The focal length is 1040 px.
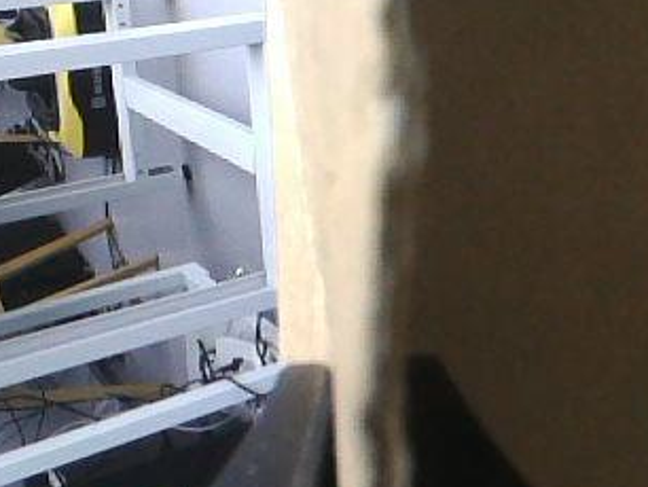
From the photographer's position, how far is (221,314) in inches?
112.07

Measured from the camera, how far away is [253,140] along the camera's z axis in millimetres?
2956

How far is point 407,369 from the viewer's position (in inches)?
4.45

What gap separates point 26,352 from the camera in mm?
2498

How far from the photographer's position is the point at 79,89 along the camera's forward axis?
442.1cm

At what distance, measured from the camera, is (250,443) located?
0.10 m

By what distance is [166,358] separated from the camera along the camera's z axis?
3.60 meters

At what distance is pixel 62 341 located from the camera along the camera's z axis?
2.55m

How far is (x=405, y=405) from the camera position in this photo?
4.12 inches
